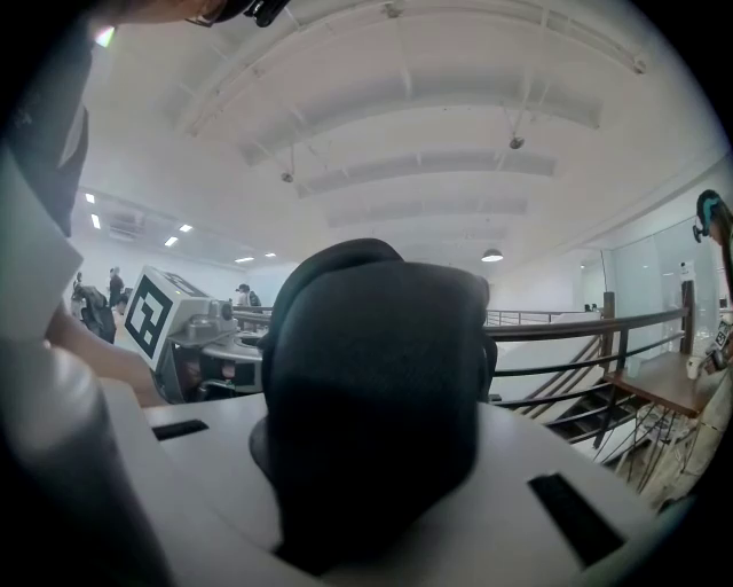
depth margin the surface at (397, 182) over the surface at (407, 142):
1.02 metres
real distance the surface at (388, 181) to the surface at (407, 142):
1.05 metres
est. distance the surface at (478, 228) to the surface at (443, 229):
1.01 metres
depth reading for the surface at (478, 228):
4.33 metres
estimated depth of the surface at (388, 181):
3.42 metres
camera range to the surface at (443, 229):
4.68 metres
